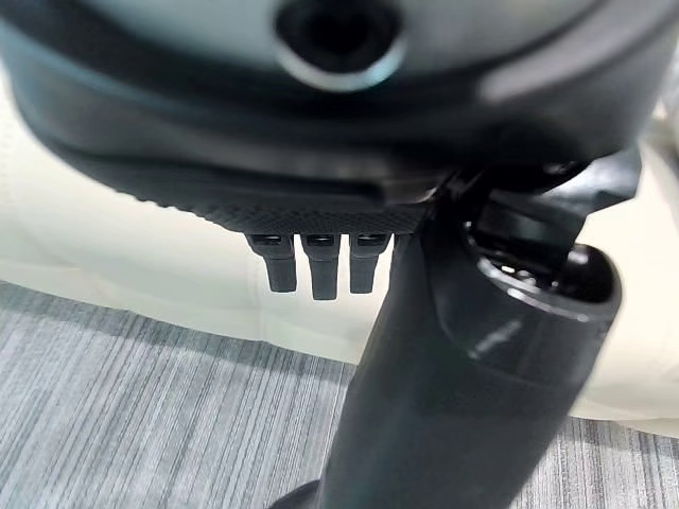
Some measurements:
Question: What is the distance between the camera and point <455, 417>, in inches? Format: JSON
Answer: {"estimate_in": 2.9}

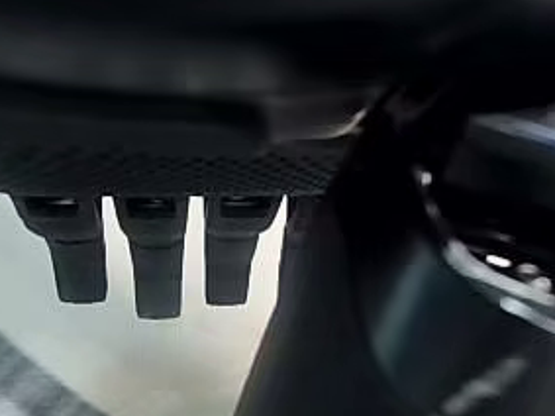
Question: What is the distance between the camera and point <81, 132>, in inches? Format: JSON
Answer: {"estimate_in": 2.6}

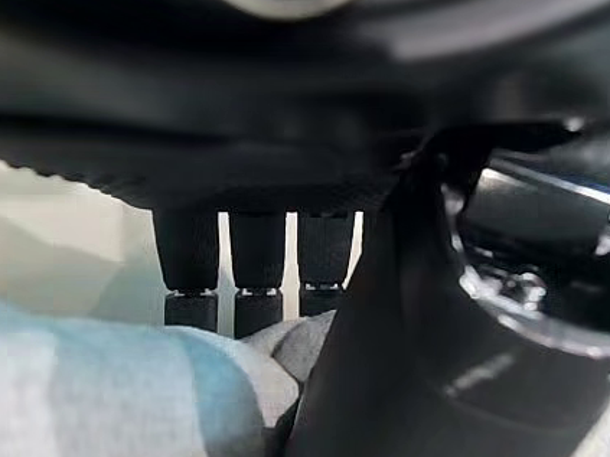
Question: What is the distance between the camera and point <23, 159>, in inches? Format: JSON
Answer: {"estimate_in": 2.6}

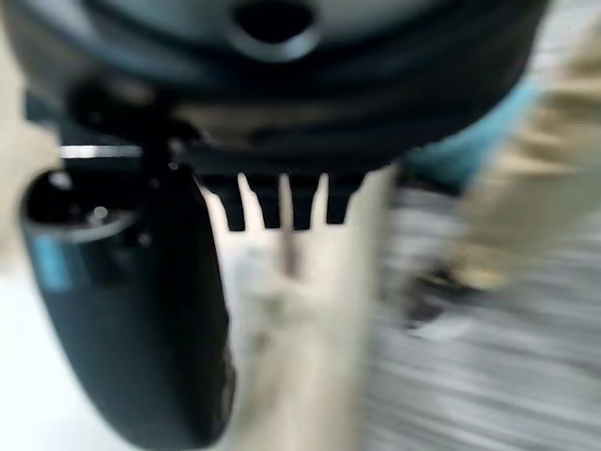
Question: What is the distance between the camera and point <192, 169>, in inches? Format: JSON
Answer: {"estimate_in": 3.1}

